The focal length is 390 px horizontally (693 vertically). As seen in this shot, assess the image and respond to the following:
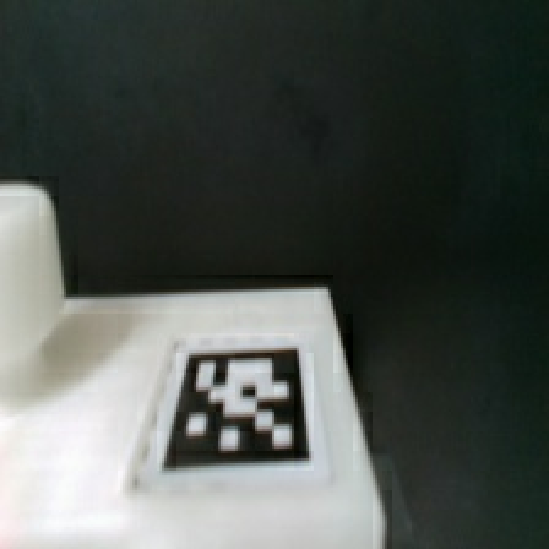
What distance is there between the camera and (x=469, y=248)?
0.294ft

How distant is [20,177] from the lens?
0.301 feet

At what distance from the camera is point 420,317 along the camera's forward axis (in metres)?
0.092

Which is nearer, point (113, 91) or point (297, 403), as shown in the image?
point (297, 403)

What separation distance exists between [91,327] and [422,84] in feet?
0.244

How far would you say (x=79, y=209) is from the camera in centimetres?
9.2

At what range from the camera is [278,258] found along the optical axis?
0.301 feet

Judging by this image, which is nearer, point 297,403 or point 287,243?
point 297,403

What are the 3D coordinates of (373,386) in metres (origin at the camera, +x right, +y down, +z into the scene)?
(0.023, 0.016, 0.095)

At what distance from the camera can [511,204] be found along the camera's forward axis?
0.288 ft

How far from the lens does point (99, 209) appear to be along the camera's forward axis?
0.092 metres

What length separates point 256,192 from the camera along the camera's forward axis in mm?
90

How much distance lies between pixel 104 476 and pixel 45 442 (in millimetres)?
11

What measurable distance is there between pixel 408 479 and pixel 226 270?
55mm

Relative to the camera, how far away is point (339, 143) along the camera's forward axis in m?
0.087

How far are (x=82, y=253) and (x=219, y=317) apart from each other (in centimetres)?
4.0

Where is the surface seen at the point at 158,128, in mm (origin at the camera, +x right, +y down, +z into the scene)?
(-28, -18, 89)

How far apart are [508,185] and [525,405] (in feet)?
0.103

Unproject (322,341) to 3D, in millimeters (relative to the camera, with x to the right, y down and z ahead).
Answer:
(8, 7, 71)

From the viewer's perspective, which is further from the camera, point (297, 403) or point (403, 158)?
point (403, 158)
